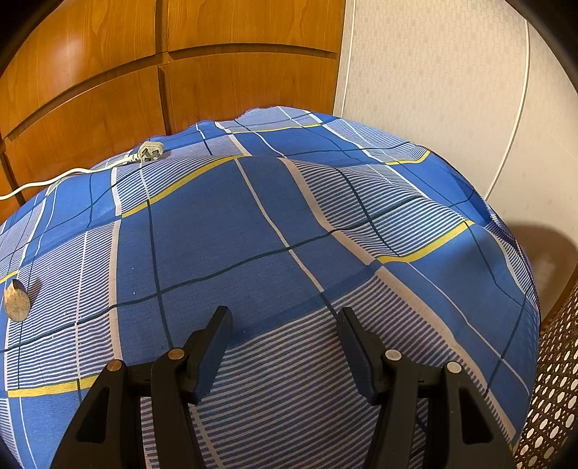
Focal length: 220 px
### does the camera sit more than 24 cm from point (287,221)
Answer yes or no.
No.

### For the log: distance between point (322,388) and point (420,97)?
45.6 cm.

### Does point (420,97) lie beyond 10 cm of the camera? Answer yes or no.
Yes.

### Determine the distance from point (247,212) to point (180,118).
31.1 cm.

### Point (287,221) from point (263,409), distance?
13.7 cm.

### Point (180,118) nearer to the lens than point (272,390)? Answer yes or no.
No.

